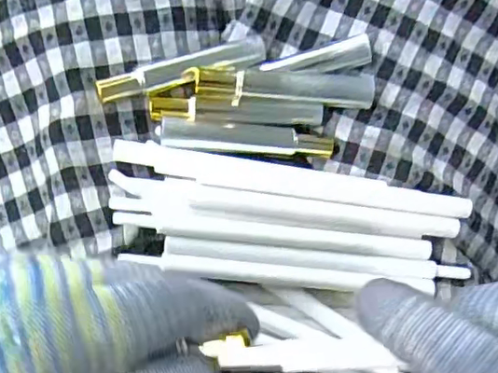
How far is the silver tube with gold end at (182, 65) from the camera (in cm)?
27.1
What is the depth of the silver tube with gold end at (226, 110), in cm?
27.8
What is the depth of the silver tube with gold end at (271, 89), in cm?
27.3
